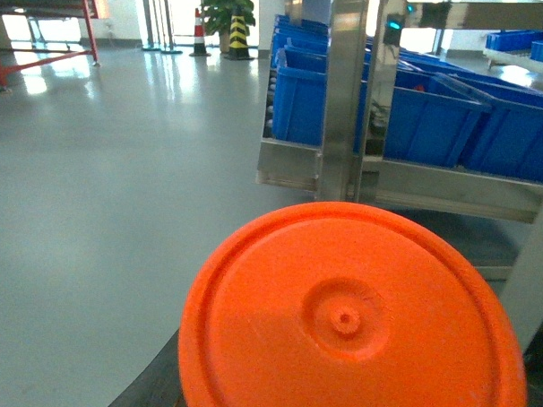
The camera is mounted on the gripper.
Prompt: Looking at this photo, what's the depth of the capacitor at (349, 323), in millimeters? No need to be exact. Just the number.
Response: 69

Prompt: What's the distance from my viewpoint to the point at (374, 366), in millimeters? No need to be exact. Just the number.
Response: 66

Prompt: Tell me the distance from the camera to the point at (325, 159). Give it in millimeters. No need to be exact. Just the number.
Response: 744

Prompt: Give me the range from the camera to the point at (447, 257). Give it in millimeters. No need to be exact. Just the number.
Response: 69

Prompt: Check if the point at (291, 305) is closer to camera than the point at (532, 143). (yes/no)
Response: Yes

